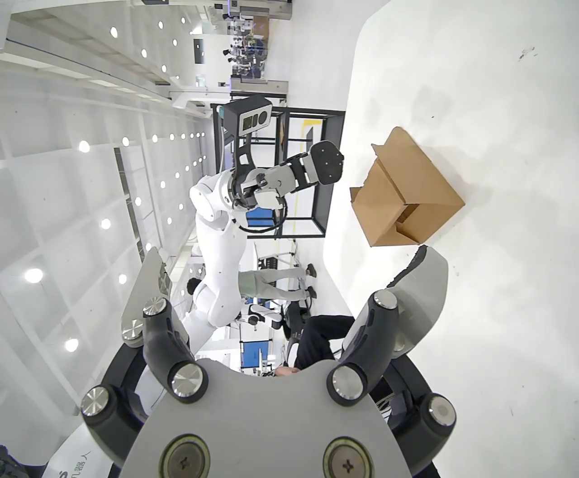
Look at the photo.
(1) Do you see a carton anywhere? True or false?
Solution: True
